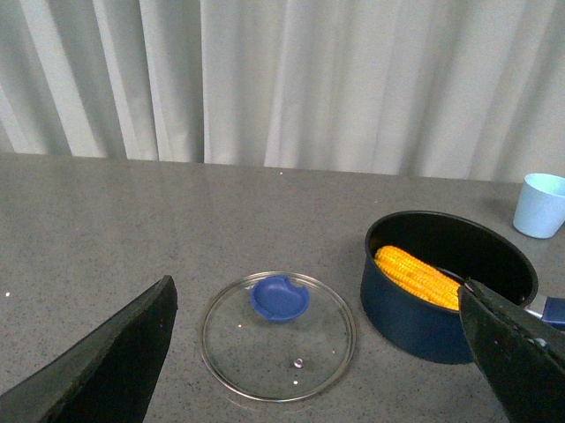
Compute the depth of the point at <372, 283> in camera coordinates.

Roughly 374 mm.

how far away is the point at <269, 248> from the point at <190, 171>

Roughly 317 mm.

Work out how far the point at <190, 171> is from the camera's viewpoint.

Roughly 738 mm.

